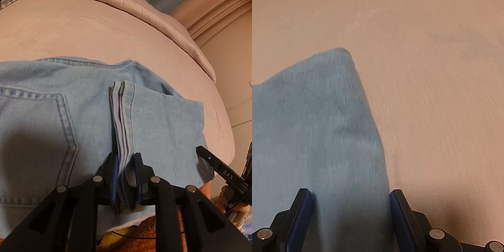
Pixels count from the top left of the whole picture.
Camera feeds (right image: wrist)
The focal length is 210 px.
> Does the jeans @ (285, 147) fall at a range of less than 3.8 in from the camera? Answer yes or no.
No.
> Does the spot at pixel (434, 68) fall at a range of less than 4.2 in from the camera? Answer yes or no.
No.
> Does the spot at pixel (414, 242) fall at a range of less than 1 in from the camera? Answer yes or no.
No.
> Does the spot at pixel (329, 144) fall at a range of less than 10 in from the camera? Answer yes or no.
Yes.
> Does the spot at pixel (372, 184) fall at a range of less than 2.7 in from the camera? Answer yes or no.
No.
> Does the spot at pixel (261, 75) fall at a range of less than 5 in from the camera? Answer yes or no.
No.
